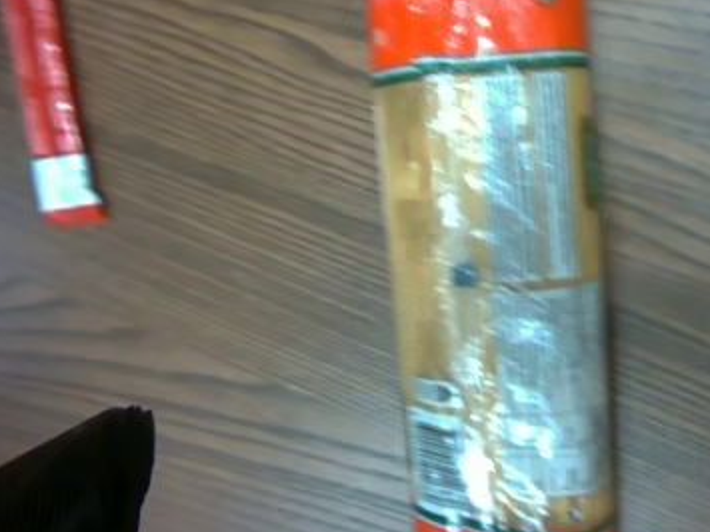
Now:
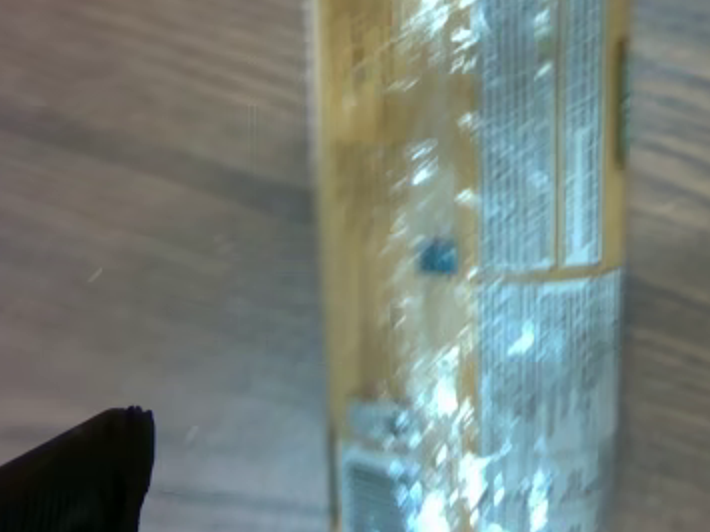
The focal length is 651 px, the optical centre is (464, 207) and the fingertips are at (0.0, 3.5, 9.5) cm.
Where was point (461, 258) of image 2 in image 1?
[479, 274]
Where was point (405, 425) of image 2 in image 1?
[450, 393]
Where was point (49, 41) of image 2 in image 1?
[216, 117]
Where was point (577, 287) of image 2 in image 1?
[559, 293]
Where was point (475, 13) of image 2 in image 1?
[475, 112]
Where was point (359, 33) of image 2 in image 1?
[404, 128]
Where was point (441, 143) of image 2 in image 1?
[459, 197]
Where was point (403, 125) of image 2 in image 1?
[434, 187]
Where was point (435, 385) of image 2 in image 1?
[467, 364]
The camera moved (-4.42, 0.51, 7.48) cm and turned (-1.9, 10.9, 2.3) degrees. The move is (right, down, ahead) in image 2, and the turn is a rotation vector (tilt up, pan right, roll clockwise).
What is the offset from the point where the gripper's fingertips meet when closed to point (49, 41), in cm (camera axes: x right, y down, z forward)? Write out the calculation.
Same point in image 1: (216, 117)
Lens distortion: small
With the camera's turn undone = (216, 117) rotated by (1.9, -10.9, -2.3) degrees = (55, 98)
Disparity in y = 98 - 41 = 57 px
Pixels from centre = 98 - 207 = -109 px
Depth = (focal length * move down - pixels from centre * move ahead) / disparity = (651 * 0.51 - (-109) * 7.48) / 57 = (332.01 - (-815.32)) / 57 = 1147.33 / 57 = 20.1 cm
Right of the camera = (x - centre x) * depth / focal length = (49 - 464) * 20.1 / 651 = -12.8 cm
Down from the camera = (y - centre y) * depth / focal length = (41 - 207) * 20.1 / 651 = -5.1 cm
From the fingertips = (right, down, depth) - fingertips = (-12.8, -5.1, 20.1) - (0.0, 3.5, 9.5) = (-12.8, -8.6, 10.6) cm
Is that point where the fingertips would close? no
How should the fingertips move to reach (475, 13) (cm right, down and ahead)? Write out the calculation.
Same point in image 1: (475, 112)
Lens distortion: small
With the camera's turn undone = (475, 112) rotated by (1.9, -10.9, -2.3) degrees = (345, 90)
Disparity in x = 345 - 475 = -130 px
Pixels from centre = 345 - 464 = -119 px
Depth = (focal length * move right - pixels from centre * move ahead) / disparity = (651 * (-4.42) - (-119) * 7.48) / (-130) = (-2877.42 - (-890.12)) / (-130) = -1987.3 / (-130) = 15.3 cm
Right of the camera = (x - centre x) * depth / focal length = (475 - 464) * 15.3 / 651 = 0.3 cm
Down from the camera = (y - centre y) * depth / focal length = (13 - 207) * 15.3 / 651 = -4.6 cm
From the fingertips = (right, down, depth) - fingertips = (0.3, -4.6, 15.3) - (0.0, 3.5, 9.5) = (0.3, -8.1, 5.8) cm
Is that point where the fingertips would close? no
